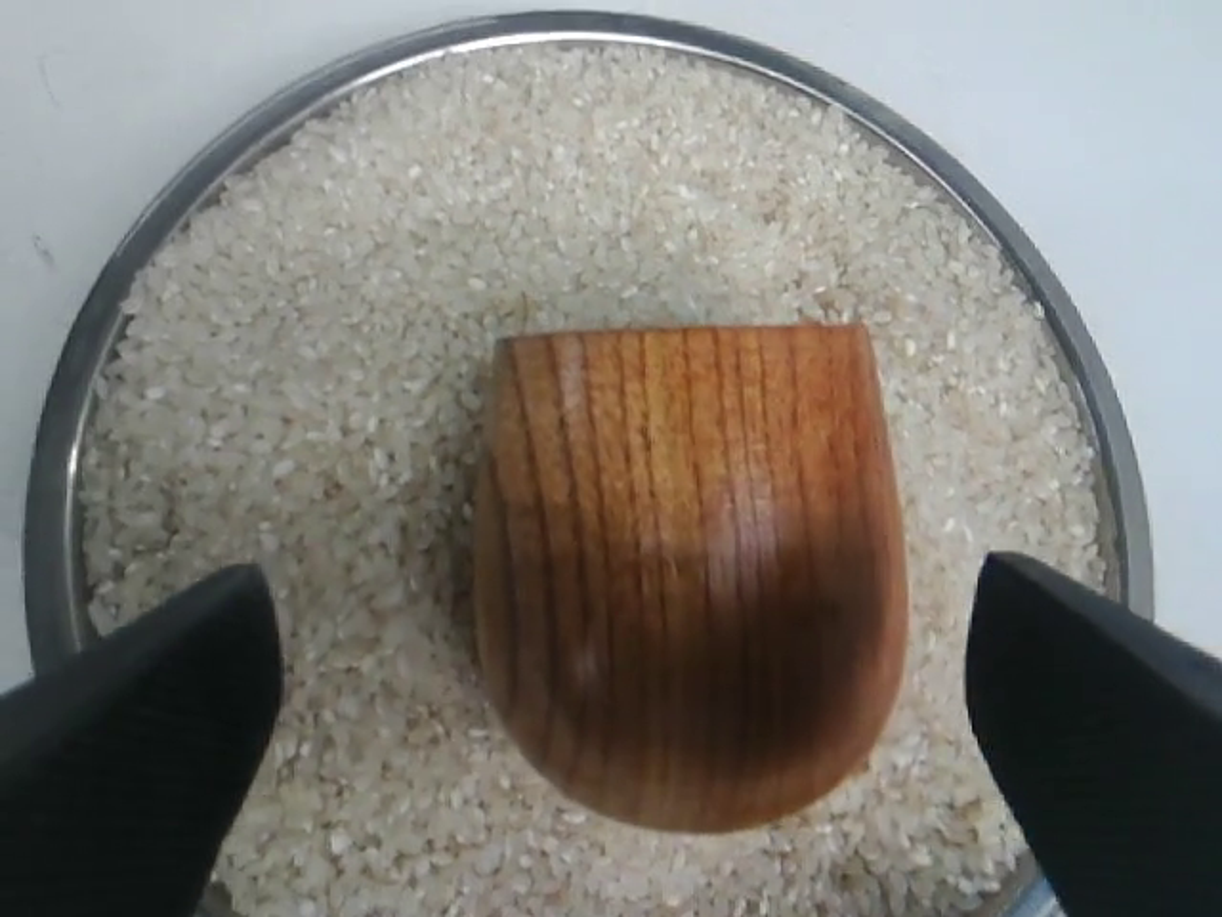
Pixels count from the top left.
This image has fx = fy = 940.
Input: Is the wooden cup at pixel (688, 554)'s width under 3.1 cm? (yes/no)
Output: no
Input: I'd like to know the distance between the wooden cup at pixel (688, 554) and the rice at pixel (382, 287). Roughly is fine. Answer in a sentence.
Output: The 3D distance between the wooden cup at pixel (688, 554) and the rice at pixel (382, 287) comes to 10 cm.
